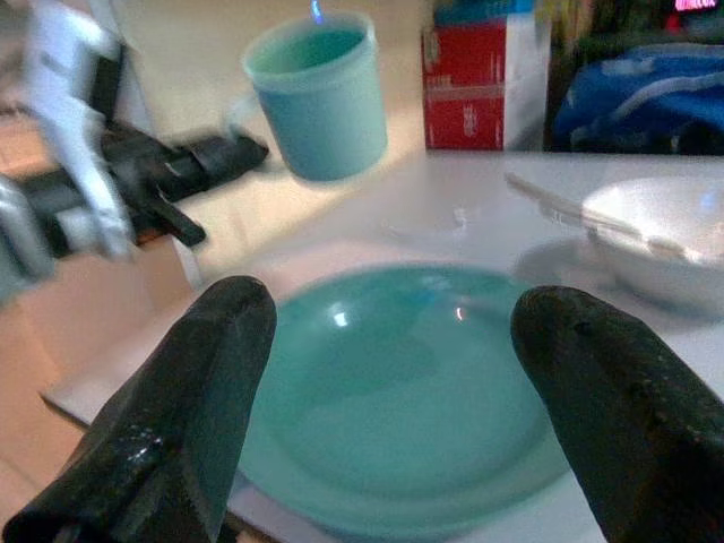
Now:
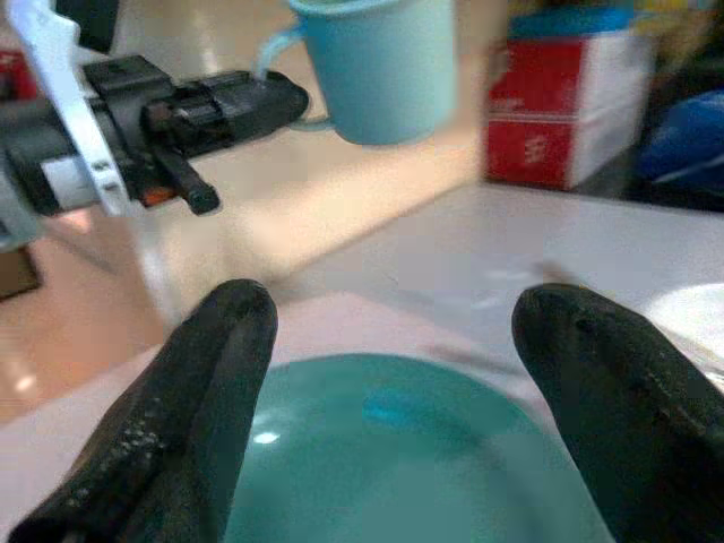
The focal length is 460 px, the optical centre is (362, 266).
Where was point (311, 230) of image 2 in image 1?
[298, 200]
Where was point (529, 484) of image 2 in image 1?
hidden
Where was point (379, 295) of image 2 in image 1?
[373, 243]
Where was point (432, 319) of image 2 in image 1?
[424, 251]
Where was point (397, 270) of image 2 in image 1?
[381, 224]
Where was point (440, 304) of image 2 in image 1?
[427, 241]
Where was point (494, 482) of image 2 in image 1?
hidden
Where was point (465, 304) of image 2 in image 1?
[447, 238]
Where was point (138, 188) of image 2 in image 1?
moved
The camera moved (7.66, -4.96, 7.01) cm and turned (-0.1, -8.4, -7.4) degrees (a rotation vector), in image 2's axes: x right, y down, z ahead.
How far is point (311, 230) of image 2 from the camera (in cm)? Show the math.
Same point in image 1: (298, 200)
Lens distortion: small
Corrected for the turn = (298, 200) rotated by (0.1, 8.4, 7.4) degrees = (375, 196)
Parallax in x = 375 - 311 = 64 px
Pixels from centre = 375 - 362 = 13 px
Depth = (focal length * move right - pixels from centre * move ahead) / parallax = (460 * 7.66 - 13 * 7.01) / 64 = (3523.6 - 91.13) / 64 = 3432.47 / 64 = 53.6 cm
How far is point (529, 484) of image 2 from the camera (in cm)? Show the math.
Same point in image 1: hidden, so can't triangulate
Depth by eye: about 20.7 cm
